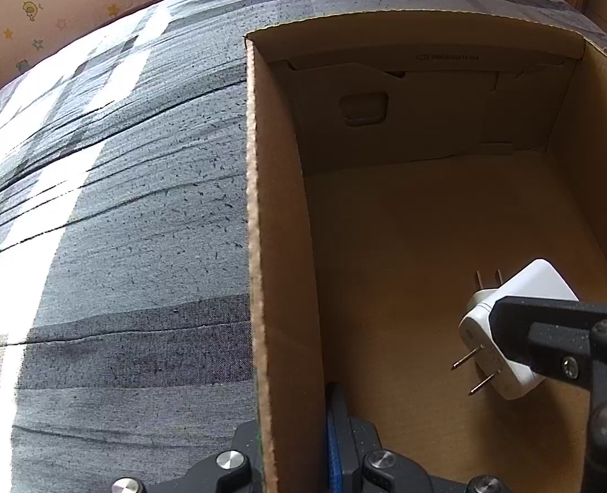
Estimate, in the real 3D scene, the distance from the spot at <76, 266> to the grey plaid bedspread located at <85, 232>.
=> 4 centimetres
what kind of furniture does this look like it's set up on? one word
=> Bed
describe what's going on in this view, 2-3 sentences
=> An open cardboard box sits on grey plaid fabric, with sunlight falling across the fabric on the left. Inside the box are white plug adapters with metal prongs, next to a black gripper finger. Another set of black gripper parts straddles the box's near left wall at the bottom.
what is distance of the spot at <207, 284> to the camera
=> 21 centimetres
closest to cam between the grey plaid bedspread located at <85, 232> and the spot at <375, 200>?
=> the spot at <375, 200>
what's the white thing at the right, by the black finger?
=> a white plug adapter with metal prongs
